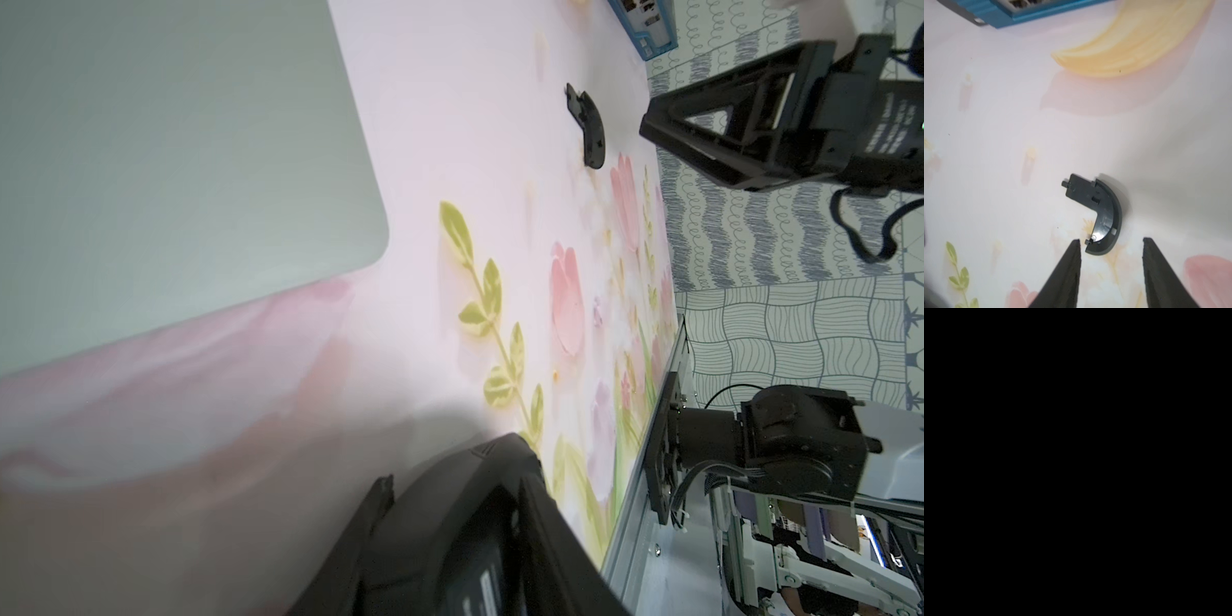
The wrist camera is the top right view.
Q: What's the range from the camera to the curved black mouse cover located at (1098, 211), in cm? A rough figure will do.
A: Approximately 14 centimetres.
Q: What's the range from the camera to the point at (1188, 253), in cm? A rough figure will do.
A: Approximately 11 centimetres.
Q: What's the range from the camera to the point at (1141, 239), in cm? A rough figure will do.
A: Approximately 13 centimetres.
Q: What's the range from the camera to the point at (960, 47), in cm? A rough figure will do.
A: Approximately 20 centimetres.
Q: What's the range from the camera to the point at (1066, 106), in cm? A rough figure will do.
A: Approximately 15 centimetres.
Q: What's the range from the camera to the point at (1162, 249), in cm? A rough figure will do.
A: Approximately 12 centimetres.
